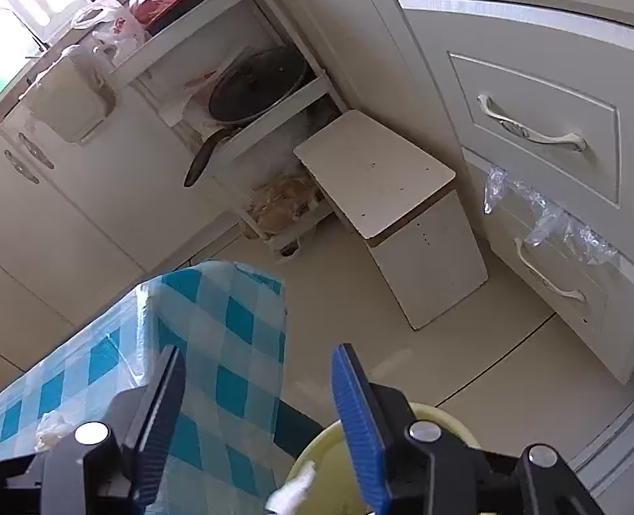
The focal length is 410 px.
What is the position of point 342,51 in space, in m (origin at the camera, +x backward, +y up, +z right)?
(-0.661, 0.368, 0.056)

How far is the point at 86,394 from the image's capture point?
35.9 cm

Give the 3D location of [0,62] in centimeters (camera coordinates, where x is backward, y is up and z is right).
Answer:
(-109.3, 79.5, -122.0)

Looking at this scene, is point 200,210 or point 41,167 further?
point 200,210

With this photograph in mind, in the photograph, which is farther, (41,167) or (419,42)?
(41,167)

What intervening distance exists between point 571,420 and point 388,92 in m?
0.590

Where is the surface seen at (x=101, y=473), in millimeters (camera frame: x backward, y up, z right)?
(-61, -42, -40)

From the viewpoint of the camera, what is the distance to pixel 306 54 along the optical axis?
0.798m

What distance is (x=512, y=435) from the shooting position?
0.515m

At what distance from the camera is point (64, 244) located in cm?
104.6

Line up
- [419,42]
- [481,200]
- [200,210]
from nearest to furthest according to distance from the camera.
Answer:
1. [419,42]
2. [481,200]
3. [200,210]

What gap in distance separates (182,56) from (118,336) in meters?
0.771

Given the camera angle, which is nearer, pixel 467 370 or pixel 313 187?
pixel 467 370

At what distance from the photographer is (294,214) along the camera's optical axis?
0.956m

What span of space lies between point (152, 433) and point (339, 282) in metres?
0.824

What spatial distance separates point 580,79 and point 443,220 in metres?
0.387

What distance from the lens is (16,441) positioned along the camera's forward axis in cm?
36.8

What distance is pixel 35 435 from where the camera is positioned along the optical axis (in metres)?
0.356

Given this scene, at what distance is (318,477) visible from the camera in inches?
15.84

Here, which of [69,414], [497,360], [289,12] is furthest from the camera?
[289,12]

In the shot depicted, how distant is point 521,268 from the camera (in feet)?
1.819

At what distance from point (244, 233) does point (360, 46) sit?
0.710 metres

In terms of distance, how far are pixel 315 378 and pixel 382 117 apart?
1.714 ft
